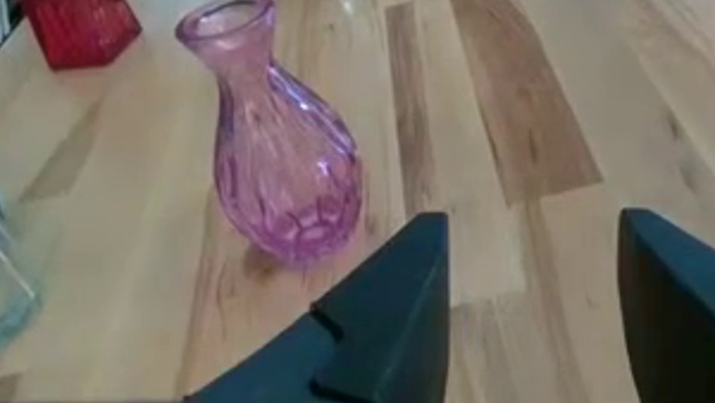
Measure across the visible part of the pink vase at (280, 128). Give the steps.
Physical span ≈ 4.9 cm
Opposite edges: (216, 145), (336, 114)
Span in the image = √((336 - 216)² + (145 - 114)²) = 124 px
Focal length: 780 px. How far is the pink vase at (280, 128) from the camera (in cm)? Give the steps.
Distance from the camera = focal length × physical span / span in the image = 780 × 4.9 / 124 = 30.8 cm
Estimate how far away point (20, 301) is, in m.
0.34
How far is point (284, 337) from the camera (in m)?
0.07
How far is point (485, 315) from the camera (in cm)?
28.9
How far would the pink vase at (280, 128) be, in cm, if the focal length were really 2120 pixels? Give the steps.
Distance from the camera = focal length × physical span / span in the image = 2120 × 4.9 / 124 = 83.8 cm
